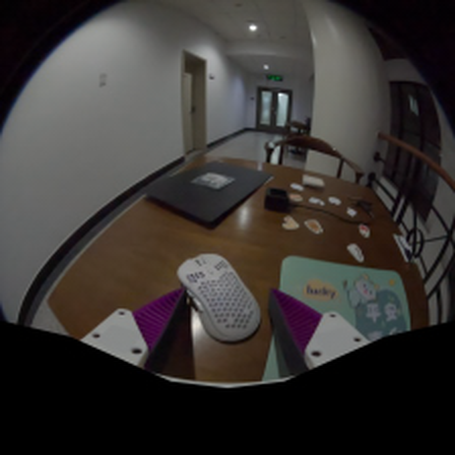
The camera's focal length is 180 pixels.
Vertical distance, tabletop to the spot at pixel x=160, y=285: 0.0 in
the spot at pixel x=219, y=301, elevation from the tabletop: 1.9 in
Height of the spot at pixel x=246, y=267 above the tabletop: 0.0 in
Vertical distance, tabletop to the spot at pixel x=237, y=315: 1.5 in
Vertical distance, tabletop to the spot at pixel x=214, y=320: 1.4 in
